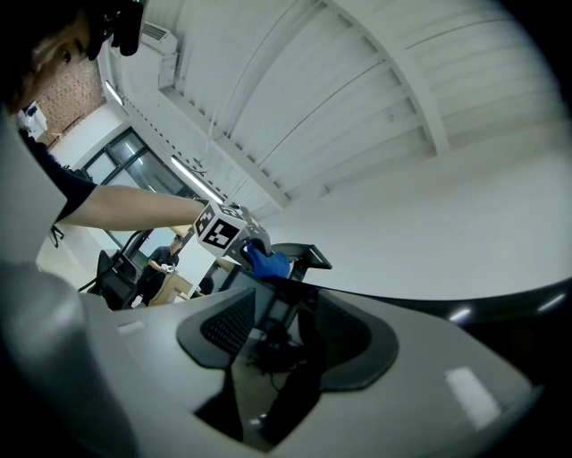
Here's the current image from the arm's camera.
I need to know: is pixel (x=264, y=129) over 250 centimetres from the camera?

nope

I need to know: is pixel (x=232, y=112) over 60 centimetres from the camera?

yep

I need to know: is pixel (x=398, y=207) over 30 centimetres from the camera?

yep

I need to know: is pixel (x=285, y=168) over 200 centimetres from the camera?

nope

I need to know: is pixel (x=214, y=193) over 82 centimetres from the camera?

yep

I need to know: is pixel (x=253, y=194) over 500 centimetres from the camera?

nope

